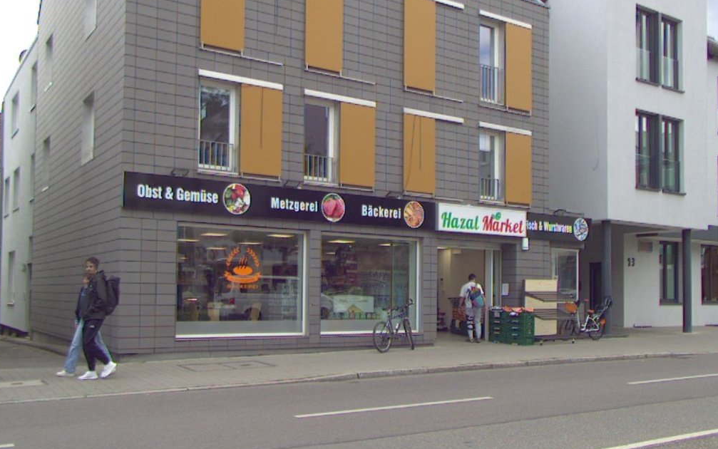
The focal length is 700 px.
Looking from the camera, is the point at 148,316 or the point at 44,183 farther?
the point at 44,183

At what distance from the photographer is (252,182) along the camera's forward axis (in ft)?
48.1

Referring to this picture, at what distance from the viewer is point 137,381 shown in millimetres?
10337

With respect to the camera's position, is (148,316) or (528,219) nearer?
(148,316)

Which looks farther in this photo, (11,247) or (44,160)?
(11,247)

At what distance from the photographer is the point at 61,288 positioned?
16.8m

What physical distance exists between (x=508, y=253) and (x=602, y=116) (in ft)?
18.4

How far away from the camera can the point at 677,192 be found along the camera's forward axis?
23337mm

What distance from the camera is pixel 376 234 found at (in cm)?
1653

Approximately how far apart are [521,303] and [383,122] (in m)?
5.73

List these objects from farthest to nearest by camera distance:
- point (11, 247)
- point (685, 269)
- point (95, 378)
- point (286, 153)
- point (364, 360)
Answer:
1. point (685, 269)
2. point (11, 247)
3. point (286, 153)
4. point (364, 360)
5. point (95, 378)

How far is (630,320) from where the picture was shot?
25861mm

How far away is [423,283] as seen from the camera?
17.1m

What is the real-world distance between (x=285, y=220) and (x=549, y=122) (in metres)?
11.5

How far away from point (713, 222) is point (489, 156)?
13.4 m

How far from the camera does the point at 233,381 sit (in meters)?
10.6

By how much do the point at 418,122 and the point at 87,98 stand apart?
7.74 metres

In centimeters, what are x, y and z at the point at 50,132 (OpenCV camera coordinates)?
(-824, -234, 1853)

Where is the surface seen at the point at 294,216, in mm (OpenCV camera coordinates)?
(-1418, -157, 15154)

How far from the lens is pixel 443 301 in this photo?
858 inches

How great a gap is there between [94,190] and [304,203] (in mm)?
4362

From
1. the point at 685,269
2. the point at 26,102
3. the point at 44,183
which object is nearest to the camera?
the point at 44,183

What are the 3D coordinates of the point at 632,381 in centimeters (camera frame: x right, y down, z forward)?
(410, 228, 1066)
